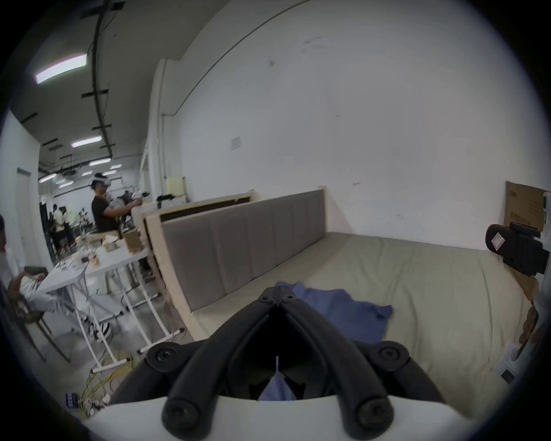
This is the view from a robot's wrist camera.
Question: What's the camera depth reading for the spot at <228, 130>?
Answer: 1.94m

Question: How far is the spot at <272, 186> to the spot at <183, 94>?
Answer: 3.67m

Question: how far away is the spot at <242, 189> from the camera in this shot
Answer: 2.02m

